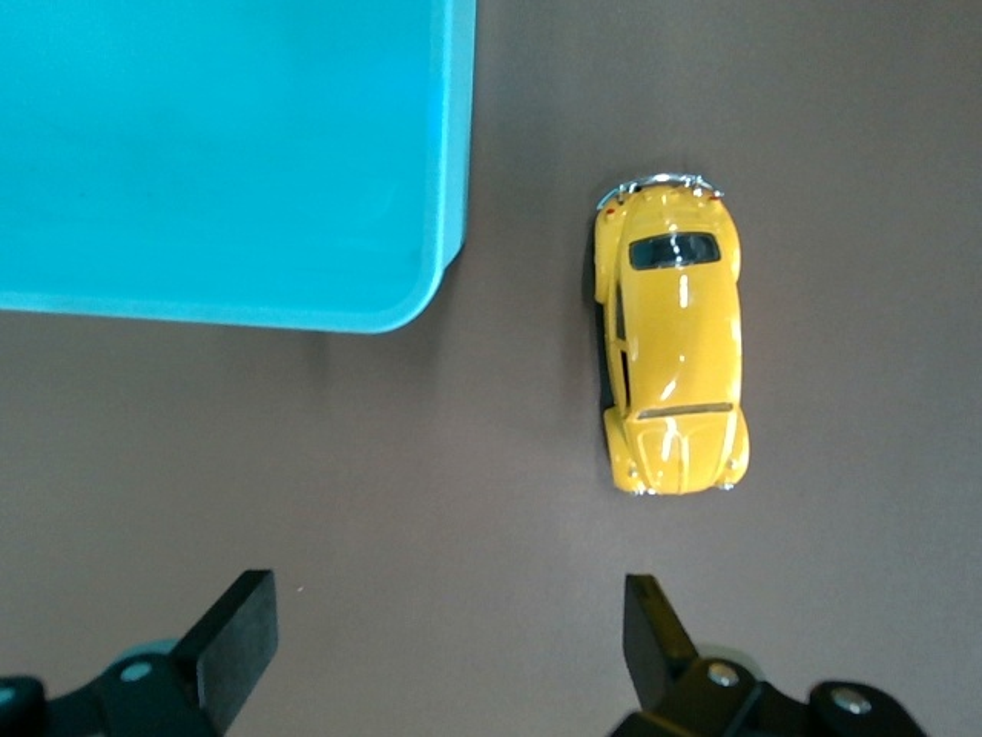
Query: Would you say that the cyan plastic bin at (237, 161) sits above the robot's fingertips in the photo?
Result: yes
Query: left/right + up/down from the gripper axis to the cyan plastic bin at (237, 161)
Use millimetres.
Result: left 81 millimetres, up 128 millimetres
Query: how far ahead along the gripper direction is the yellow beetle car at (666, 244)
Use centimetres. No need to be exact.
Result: around 4 centimetres
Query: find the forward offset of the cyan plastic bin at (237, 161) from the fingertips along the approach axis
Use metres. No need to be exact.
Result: around 0.06 metres
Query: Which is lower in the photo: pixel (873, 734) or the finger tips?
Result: pixel (873, 734)
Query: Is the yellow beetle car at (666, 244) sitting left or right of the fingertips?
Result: right
